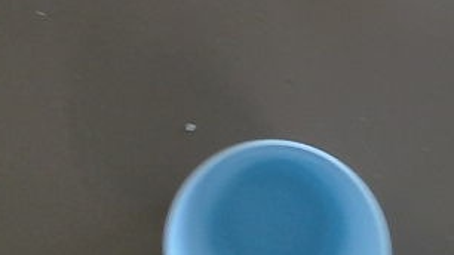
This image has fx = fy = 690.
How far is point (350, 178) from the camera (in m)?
0.274
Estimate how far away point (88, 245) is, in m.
0.303
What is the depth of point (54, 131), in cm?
30.4
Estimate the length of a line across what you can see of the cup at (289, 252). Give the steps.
True size ≈ 8.4 cm
Endpoints: (163, 252), (390, 252)
Size in pixels = 390 - 163 = 227 px
